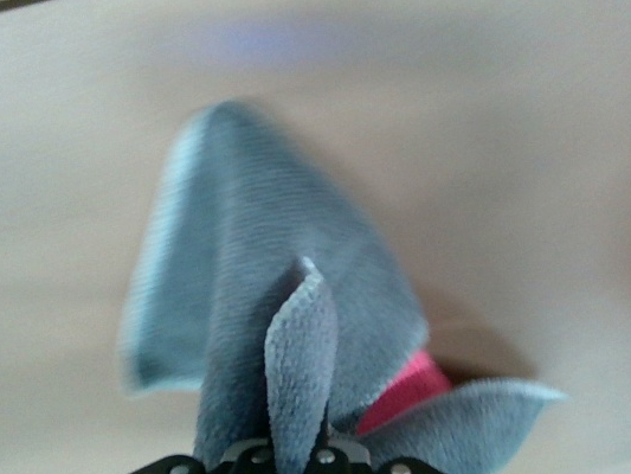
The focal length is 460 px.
depth at the cloth located at column 264, row 266	15.5 cm
the pink bin located at column 411, row 394 camera depth	20.3 cm
point column 110, row 308-to-point column 455, row 337 depth gap	3.4 cm
Euclidean the cloth located at column 264, row 266–the pink bin located at column 411, row 394	9.8 cm
point column 591, row 206 or point column 427, row 75 in front	point column 427, row 75
depth reading for point column 124, row 245	18.0 cm
est. distance point column 591, row 206 to point column 433, row 19	11.3 cm
Euclidean distance point column 455, row 337 to point column 124, row 245	15.7 cm
